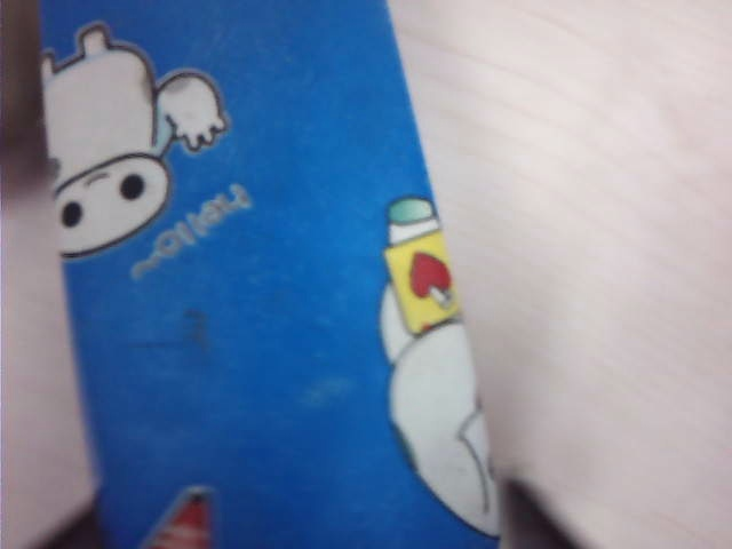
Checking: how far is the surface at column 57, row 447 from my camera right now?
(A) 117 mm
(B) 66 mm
A
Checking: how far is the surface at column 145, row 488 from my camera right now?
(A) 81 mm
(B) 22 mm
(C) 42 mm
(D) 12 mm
A
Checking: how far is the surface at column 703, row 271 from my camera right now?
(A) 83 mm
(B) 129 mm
B
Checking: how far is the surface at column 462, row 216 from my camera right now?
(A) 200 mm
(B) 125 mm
B
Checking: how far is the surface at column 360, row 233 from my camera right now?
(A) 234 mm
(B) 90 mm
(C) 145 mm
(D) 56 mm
B
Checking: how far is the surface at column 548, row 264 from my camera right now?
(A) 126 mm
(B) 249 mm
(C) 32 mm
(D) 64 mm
A
